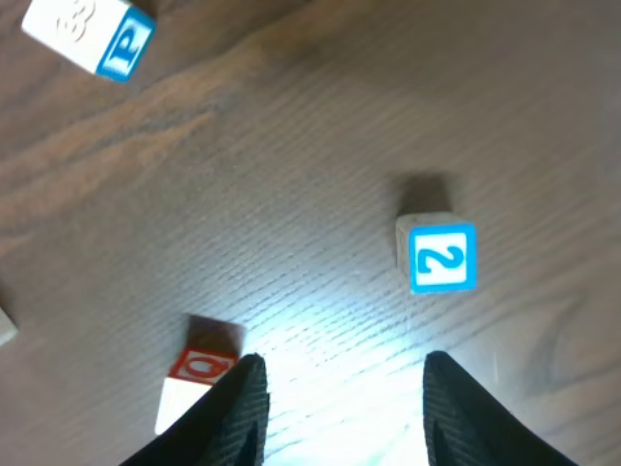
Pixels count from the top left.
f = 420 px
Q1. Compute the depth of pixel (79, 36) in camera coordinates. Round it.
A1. 16 cm

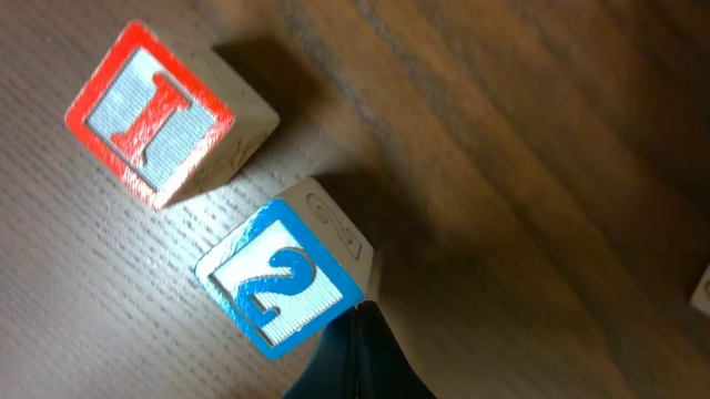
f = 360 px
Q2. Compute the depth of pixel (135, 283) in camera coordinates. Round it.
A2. 12 cm

